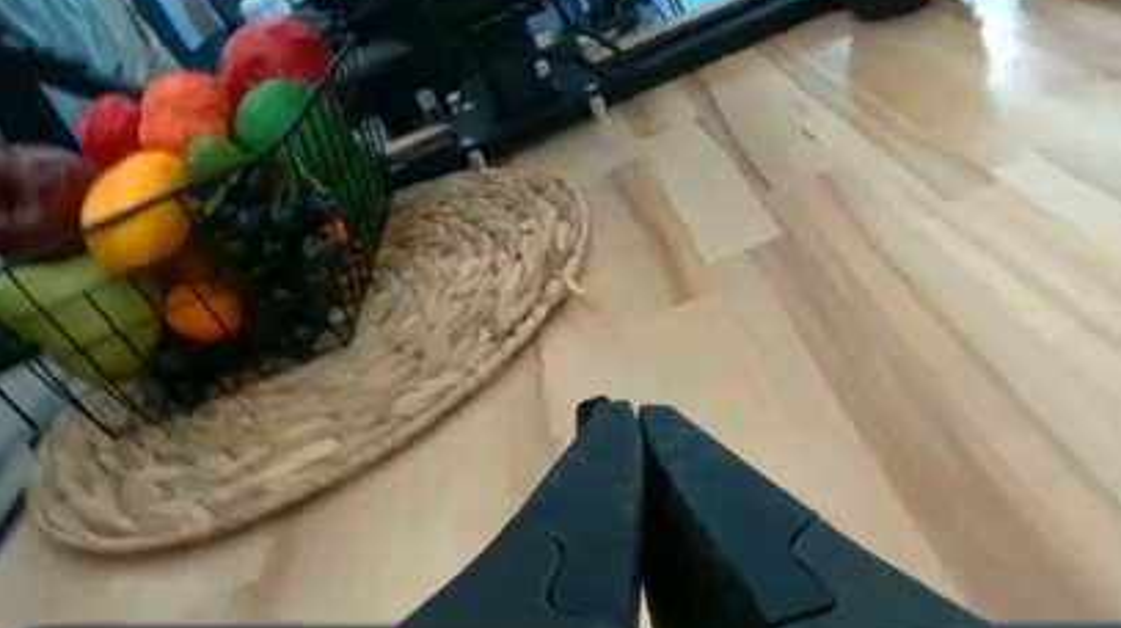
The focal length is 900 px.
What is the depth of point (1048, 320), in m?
0.323
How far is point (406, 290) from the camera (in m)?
0.551
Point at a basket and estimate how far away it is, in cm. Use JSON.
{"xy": [155, 337], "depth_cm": 50.5}
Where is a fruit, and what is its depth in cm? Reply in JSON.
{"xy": [136, 221], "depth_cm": 46.1}
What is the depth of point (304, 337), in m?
0.517
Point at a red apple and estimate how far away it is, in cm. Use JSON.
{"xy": [111, 122], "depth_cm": 58.4}
